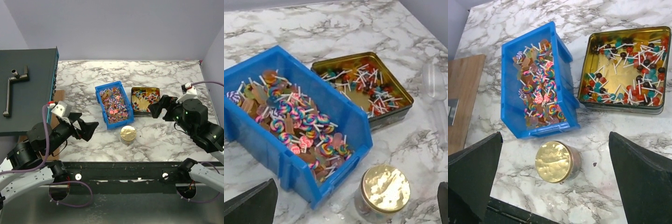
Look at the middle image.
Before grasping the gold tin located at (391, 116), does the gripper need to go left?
No.
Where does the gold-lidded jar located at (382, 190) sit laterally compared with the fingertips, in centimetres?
right by 2.8
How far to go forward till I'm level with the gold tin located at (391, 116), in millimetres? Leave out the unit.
348
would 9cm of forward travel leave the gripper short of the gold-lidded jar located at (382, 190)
Yes.
